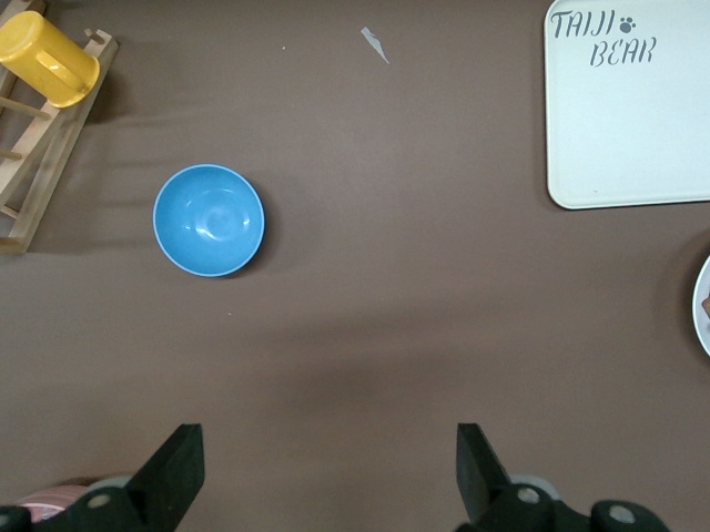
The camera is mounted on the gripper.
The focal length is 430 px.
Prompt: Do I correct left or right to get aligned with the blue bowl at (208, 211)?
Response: left

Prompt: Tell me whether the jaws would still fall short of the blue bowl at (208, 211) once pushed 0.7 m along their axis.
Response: no

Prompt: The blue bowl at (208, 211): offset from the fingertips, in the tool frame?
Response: left: 0.183 m; up: 0.105 m; forward: 0.394 m

